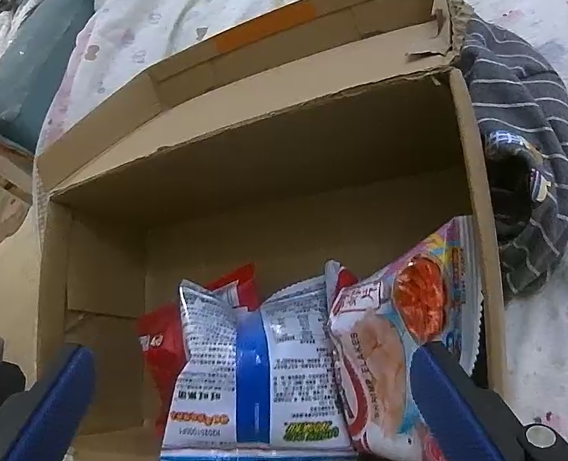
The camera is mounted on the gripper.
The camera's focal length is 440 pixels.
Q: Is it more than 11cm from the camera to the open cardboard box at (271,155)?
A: yes
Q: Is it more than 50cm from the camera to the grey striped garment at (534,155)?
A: no
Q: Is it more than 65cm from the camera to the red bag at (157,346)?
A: no
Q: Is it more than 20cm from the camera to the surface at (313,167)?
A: yes
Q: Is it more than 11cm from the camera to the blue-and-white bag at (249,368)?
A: yes
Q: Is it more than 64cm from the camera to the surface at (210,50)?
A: no
